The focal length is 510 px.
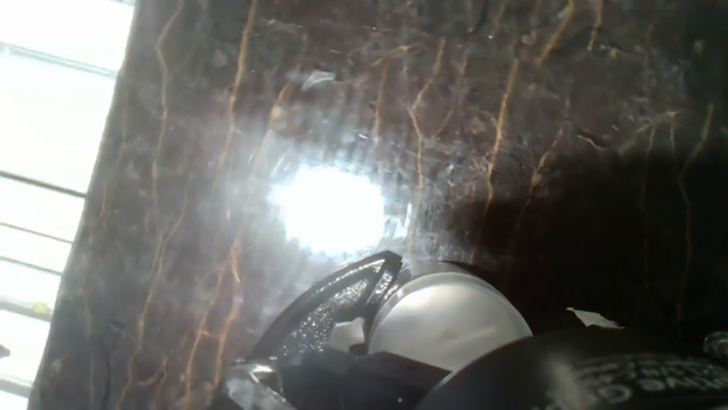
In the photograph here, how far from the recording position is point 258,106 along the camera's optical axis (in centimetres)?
28.5

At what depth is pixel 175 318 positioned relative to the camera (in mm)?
284

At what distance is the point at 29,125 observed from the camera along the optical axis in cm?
29.0

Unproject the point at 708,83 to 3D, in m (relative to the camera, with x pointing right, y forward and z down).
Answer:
(0.180, 0.276, -0.067)

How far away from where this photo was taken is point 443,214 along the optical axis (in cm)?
28.0

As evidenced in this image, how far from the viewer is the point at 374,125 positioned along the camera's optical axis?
0.926 feet

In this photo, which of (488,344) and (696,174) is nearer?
(488,344)

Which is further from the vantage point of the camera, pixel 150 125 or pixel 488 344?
pixel 150 125

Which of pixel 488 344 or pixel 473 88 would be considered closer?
pixel 488 344

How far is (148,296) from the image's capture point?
0.285 m

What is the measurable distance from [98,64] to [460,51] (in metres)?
0.201

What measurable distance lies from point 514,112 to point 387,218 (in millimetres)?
90

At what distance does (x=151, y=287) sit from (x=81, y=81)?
0.400ft

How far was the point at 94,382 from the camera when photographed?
285 mm

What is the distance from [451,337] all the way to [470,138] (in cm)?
11.8

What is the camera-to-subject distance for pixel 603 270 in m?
0.276

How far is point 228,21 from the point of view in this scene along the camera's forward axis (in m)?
0.286

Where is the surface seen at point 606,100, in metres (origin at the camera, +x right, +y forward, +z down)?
(0.126, 0.278, -0.058)

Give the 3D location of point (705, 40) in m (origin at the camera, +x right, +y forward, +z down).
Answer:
(0.179, 0.276, -0.090)

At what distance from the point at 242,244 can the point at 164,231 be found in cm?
4.4

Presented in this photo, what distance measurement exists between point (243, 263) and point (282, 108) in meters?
0.088
